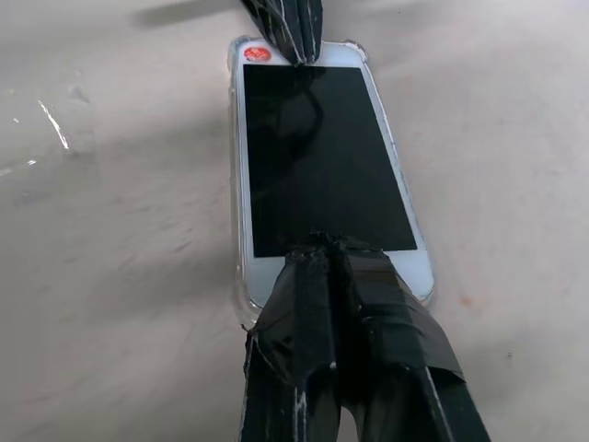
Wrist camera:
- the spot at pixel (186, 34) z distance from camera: 6in
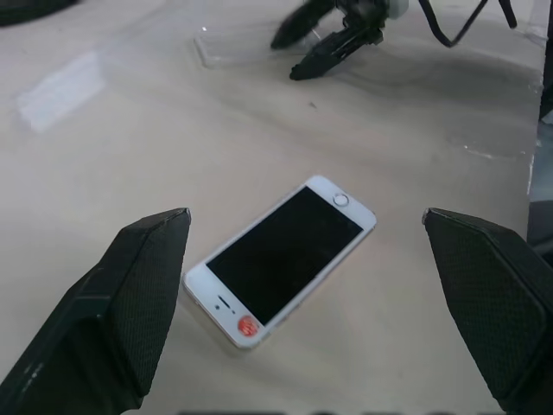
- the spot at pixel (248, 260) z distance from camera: 8in
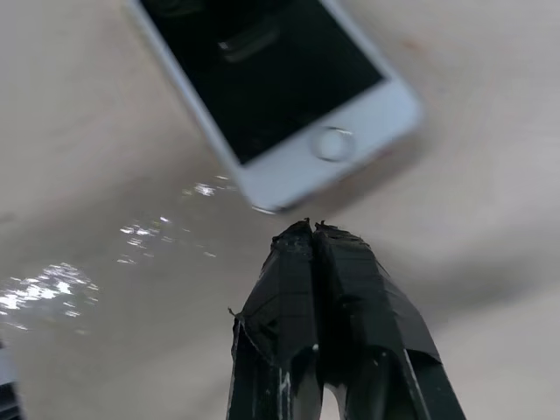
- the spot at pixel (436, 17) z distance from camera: 5in
